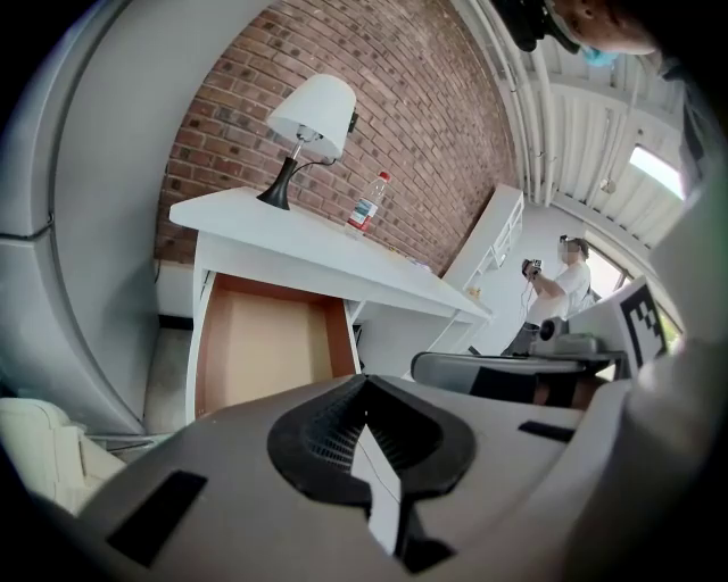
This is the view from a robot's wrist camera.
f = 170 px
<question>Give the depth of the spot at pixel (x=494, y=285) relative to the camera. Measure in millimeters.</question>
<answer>About 2144 millimeters</answer>
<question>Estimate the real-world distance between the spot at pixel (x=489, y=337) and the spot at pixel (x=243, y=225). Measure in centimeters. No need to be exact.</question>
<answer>About 292 centimeters</answer>
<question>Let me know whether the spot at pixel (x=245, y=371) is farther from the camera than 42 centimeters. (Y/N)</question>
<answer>N</answer>
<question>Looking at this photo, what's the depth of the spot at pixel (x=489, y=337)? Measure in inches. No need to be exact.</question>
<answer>About 84 inches</answer>
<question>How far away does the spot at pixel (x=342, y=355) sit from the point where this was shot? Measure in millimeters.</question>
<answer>About 366 millimeters</answer>
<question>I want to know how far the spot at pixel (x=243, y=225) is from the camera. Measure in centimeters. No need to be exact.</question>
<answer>About 18 centimeters</answer>
